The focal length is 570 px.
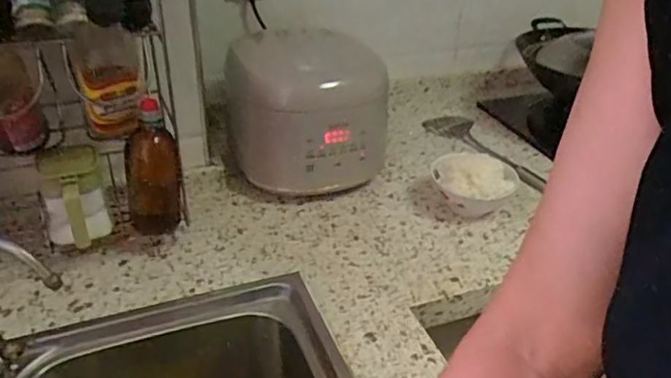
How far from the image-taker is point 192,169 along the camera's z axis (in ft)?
2.870

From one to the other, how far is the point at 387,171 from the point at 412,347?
398mm

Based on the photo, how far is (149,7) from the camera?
63.5 centimetres

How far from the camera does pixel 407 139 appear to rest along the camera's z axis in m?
1.083

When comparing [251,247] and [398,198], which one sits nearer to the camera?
[251,247]

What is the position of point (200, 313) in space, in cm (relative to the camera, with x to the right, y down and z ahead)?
(-16.1, 14.9, 67.8)

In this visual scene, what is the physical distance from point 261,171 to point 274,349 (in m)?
0.261

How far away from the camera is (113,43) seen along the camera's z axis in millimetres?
619

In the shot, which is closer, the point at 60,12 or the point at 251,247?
the point at 60,12

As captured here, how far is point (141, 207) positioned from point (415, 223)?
1.288ft

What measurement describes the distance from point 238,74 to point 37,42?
1.009 feet

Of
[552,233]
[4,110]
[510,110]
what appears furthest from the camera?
[510,110]

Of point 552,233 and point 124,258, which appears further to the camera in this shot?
point 124,258

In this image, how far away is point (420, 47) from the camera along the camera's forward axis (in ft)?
3.857

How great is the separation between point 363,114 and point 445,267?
25.7cm

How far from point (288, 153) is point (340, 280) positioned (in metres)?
0.204

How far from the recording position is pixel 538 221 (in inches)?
12.28

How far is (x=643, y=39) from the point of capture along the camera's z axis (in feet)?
0.781

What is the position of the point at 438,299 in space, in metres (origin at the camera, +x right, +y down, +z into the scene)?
(0.130, 0.141, 0.719)

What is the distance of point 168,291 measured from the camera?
703mm

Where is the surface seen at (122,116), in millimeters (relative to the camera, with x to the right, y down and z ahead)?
(-249, -84, 664)

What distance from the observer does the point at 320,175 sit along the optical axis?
84.5cm

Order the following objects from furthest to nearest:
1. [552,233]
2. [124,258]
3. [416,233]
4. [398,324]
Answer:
[416,233], [124,258], [398,324], [552,233]
